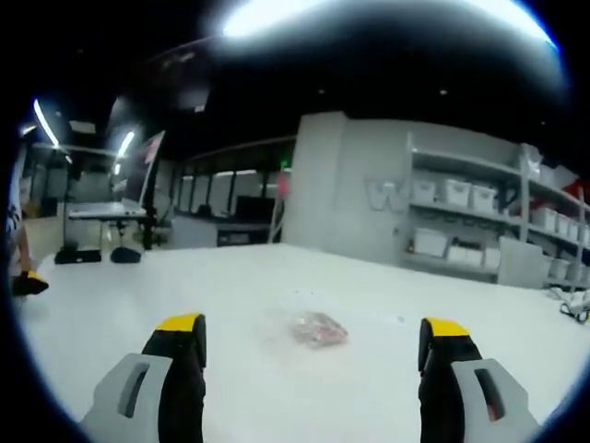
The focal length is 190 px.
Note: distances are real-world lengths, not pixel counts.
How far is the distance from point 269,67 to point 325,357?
292.0 centimetres

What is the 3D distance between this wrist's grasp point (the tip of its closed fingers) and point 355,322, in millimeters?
239

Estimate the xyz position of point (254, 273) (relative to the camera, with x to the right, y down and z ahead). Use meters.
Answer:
(-0.149, 0.124, 0.531)

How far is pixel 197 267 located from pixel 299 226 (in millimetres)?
2355

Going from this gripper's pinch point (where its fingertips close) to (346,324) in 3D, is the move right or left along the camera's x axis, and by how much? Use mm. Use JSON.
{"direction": "right", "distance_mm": 57}

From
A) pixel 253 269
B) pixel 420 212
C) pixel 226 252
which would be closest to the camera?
pixel 253 269

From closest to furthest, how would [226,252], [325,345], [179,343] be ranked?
[179,343] → [325,345] → [226,252]

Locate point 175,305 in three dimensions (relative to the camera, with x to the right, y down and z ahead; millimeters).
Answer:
(-225, 129, 261)

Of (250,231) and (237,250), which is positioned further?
(250,231)

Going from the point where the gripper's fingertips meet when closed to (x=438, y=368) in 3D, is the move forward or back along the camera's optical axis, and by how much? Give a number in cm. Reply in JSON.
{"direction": "back", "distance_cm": 7.7}

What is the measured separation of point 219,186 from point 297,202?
237.6 cm

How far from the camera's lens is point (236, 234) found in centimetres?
230.8

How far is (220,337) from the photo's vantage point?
0.219 metres

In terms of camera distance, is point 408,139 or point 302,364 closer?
point 302,364

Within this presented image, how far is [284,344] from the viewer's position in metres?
0.236

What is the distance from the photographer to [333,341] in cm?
25.6

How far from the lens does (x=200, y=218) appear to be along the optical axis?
223.3cm

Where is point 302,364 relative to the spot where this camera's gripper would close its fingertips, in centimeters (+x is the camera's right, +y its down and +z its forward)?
(-1.7, 10.9, 7.2)

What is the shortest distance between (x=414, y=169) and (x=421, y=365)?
273.8 cm

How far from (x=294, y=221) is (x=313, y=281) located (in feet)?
7.675

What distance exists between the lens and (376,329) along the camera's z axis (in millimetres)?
297

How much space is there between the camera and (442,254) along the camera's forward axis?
1.868m

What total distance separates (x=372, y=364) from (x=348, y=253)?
2.501 m

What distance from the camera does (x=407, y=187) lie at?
1767 mm

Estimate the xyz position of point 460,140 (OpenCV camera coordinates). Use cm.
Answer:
(226.0, -131.5, 201.0)

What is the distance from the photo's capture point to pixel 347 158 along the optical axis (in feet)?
8.940

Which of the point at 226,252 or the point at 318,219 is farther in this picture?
the point at 318,219
